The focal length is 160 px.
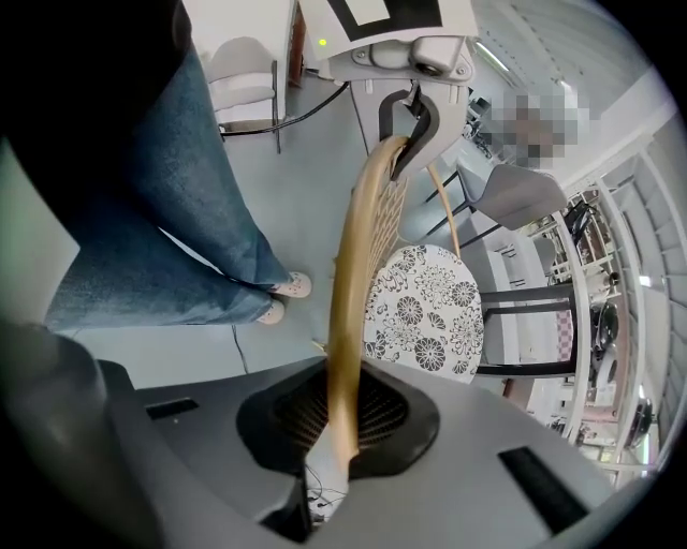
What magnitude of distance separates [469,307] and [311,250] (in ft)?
2.539

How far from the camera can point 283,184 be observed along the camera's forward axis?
0.905m

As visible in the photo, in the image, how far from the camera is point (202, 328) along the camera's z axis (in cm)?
65.4

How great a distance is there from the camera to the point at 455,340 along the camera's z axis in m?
0.391

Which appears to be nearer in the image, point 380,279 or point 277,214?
point 380,279

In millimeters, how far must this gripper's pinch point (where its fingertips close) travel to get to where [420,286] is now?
370

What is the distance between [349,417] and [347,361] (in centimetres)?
3.8

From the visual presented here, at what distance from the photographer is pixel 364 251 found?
0.091 metres

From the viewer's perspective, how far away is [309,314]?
832 mm

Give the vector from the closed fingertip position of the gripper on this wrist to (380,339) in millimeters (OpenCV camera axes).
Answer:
(88, 92, 238)

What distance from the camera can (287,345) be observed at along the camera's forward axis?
76.4 cm

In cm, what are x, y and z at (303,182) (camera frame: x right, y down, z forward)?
(-26.4, -59.2, 93.8)

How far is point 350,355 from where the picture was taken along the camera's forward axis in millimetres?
83

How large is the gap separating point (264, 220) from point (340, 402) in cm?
97.2

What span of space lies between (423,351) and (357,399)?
14.45 inches

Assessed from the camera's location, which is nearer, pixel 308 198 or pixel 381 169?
pixel 381 169

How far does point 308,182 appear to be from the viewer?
94.7 centimetres

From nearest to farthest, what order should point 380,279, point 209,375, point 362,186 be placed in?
1. point 362,186
2. point 380,279
3. point 209,375

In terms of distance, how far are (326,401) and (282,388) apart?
42 mm

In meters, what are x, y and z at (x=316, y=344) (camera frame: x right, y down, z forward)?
(-0.147, 0.364, 0.797)

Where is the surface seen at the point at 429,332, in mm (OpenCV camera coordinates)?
(228, 155, 389)

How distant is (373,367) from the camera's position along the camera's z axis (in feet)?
0.281

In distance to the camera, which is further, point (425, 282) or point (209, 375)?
point (209, 375)

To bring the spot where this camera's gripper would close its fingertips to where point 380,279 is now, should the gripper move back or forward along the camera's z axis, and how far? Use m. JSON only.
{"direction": "forward", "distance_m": 0.261}

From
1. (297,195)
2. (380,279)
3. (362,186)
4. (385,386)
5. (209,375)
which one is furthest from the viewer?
(297,195)

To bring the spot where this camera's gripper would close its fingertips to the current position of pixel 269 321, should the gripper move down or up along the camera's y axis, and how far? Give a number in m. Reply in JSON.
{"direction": "down", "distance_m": 0.169}

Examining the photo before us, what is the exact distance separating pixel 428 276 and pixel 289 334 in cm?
70.0
